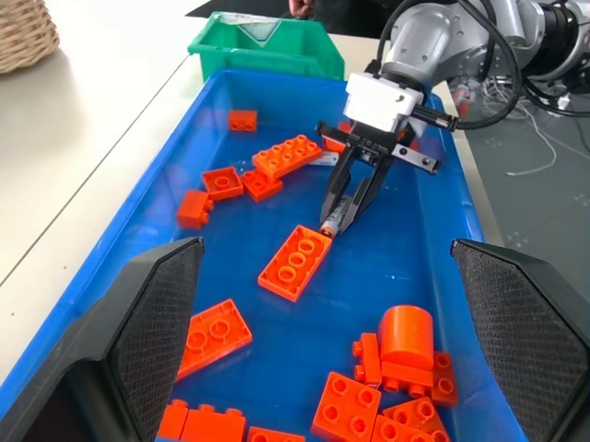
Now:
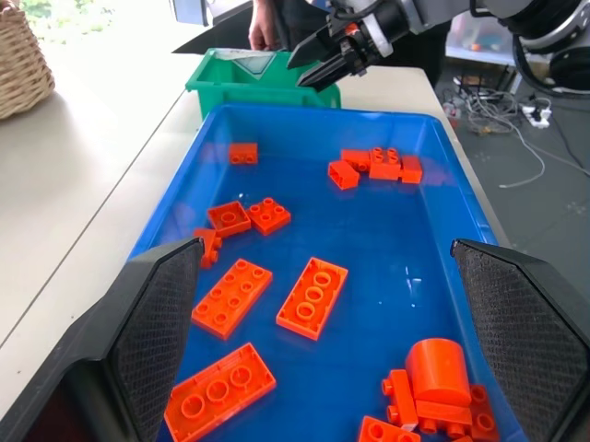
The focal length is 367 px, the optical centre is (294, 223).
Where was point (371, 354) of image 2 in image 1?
[347, 318]
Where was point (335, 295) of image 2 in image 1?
[317, 261]
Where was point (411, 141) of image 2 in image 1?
hidden
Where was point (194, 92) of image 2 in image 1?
[197, 56]
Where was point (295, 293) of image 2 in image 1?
[279, 257]
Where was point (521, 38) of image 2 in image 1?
moved
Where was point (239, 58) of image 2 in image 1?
[244, 23]
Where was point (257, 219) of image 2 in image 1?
[250, 185]
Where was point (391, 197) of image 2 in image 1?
hidden
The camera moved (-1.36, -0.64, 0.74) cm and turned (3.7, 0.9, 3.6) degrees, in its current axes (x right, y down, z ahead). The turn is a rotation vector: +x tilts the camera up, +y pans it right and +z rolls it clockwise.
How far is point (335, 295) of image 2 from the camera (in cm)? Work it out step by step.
Same point in image 1: (317, 261)
Lens distortion: small
With the camera's turn undone = (317, 261) rotated by (-3.7, -0.9, -3.6) degrees = (315, 284)
Shift in x = 315 − 335 = -20 px
Pixels from centre = 315 − 294 = 21 px
Depth = (focal length × move right − pixels from centre × move ahead) ÷ shift = (367 × (-1.36) − 21 × 0.74) ÷ (-20) = (-499.12 − 15.54) ÷ (-20) = -514.66 ÷ (-20) = 25.7 cm
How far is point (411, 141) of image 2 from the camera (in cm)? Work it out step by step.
Same point in image 1: hidden, so can't triangulate
Depth by eye ≈ 38.0 cm
